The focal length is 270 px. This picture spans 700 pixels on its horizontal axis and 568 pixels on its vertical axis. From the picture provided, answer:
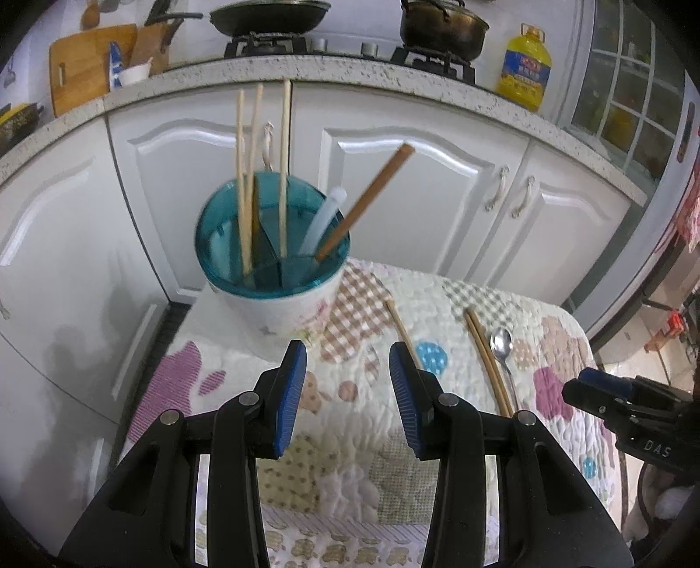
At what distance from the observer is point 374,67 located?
0.990 feet

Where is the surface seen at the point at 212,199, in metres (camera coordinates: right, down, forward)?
(-0.109, -0.070, 0.192)

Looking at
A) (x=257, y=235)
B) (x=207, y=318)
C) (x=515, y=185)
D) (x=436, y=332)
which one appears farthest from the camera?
(x=515, y=185)

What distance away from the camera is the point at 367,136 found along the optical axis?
412 mm

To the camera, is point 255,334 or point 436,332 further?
point 436,332

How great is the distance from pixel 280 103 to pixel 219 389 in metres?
0.43

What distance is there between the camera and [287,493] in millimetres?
167

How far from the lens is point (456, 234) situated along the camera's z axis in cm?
55.0

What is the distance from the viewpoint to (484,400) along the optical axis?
242 millimetres

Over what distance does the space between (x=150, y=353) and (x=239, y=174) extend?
78.1cm

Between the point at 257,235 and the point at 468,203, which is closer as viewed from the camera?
the point at 257,235

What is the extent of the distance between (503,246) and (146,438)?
682mm

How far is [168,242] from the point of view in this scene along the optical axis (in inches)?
23.85

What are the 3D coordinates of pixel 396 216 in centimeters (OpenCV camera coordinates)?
(10.1, -14.1, 52.9)

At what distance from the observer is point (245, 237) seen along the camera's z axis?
0.22 metres

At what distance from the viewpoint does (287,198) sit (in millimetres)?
233

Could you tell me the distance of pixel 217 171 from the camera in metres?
0.46

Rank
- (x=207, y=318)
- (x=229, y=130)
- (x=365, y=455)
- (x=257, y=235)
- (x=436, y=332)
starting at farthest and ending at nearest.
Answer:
(x=229, y=130) → (x=436, y=332) → (x=207, y=318) → (x=257, y=235) → (x=365, y=455)

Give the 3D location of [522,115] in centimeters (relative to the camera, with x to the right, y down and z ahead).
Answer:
(30.0, -29.2, 31.7)

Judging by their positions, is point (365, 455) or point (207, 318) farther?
point (207, 318)

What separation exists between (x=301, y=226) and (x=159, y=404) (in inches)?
8.86

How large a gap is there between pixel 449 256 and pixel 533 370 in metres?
0.37

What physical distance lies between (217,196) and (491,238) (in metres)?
0.56
